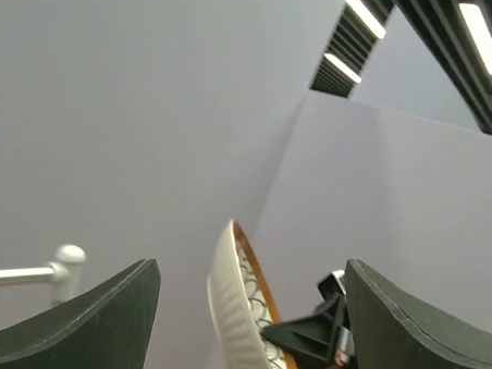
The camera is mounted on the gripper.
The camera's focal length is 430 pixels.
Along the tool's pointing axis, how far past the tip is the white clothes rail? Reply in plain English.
The along-axis distance from the fingertips to the white clothes rail works out to 17.8 centimetres.
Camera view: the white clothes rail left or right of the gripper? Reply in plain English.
Relative to my fingers, the white clothes rail is on my left.
